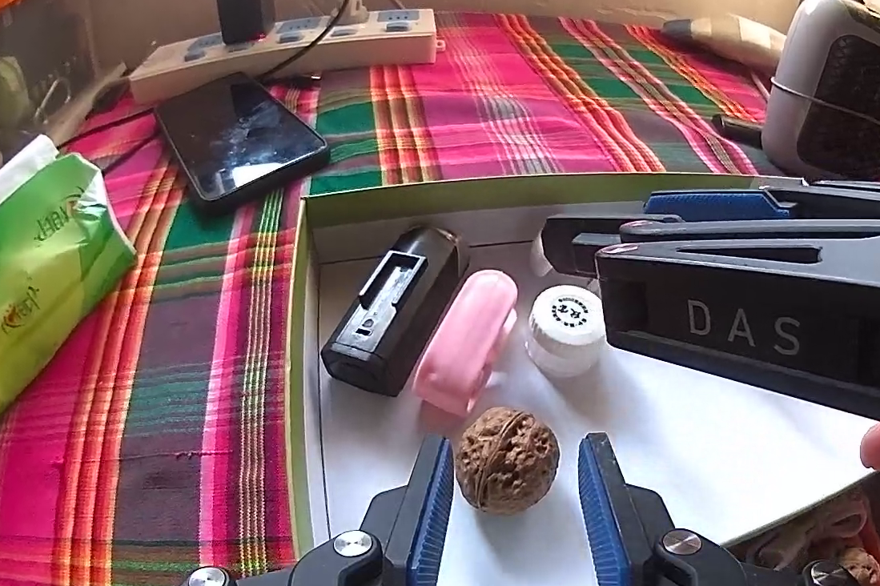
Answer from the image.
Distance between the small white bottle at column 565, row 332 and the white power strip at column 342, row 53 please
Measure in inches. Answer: About 11.3 in.
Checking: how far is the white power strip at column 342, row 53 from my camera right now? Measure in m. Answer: The depth is 0.308 m.
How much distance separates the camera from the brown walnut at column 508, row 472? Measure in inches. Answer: Estimated at 4.9 in.
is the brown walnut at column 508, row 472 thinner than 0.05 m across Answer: yes
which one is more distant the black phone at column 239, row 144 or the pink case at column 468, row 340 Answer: I think the black phone.
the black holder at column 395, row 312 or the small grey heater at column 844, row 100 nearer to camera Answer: That would be the black holder.
